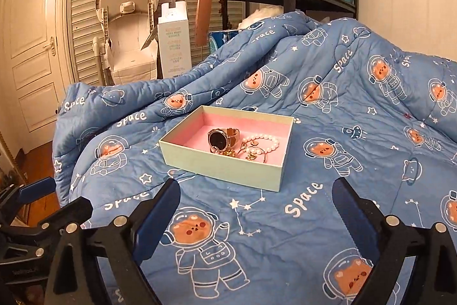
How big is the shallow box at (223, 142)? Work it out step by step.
True size ~ 21.4 cm
Endpoints: (168, 132), (286, 154)
Size in pixels = sqrt((286 - 168)**2 + (154 - 132)**2) = 120 px
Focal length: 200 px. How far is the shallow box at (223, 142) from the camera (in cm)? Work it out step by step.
Distance = focal length * true size / size in pixels = 200 * 21.4 / 120 = 35.7 cm
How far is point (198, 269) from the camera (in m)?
0.155
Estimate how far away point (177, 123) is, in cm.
42.6
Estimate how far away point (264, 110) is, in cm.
47.8
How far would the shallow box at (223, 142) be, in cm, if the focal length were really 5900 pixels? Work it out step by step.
Distance = focal length * true size / size in pixels = 5900 * 21.4 / 120 = 1052.2 cm
